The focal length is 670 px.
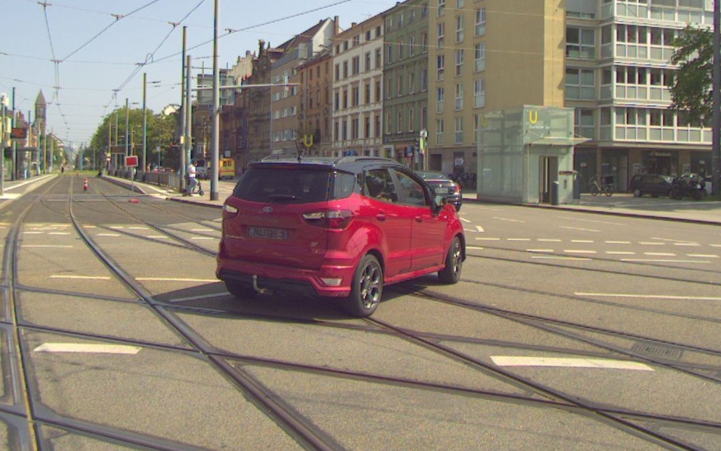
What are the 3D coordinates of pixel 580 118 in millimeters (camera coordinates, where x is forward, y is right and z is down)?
(48780, 15159, -7243)

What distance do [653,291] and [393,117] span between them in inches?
2321

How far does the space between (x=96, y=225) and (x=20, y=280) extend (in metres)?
7.54

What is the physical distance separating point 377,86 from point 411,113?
310 inches

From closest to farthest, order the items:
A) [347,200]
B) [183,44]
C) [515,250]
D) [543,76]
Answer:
[347,200]
[515,250]
[183,44]
[543,76]

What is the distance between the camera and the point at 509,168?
31737 mm

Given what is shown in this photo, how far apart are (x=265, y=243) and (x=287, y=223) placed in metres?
0.29

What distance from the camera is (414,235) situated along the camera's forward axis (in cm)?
809

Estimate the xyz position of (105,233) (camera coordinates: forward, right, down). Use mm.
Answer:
(13911, -5454, 178)

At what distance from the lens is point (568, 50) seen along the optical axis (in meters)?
47.9

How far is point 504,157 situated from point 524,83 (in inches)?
725

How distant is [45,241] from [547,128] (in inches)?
969

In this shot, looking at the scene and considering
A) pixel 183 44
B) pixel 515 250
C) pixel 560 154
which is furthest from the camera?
pixel 183 44

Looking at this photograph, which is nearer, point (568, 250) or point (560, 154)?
point (568, 250)

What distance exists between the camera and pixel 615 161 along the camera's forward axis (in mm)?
50404

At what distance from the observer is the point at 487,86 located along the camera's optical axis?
52366mm

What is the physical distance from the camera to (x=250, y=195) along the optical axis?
6491 mm

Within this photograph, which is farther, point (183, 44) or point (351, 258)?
point (183, 44)

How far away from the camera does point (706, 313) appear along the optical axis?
783 cm

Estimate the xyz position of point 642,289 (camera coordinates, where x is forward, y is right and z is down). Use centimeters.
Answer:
(900, 346, 74)

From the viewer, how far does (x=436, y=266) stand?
8690 mm

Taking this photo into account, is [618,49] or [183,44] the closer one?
[183,44]

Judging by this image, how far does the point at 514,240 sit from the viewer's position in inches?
561
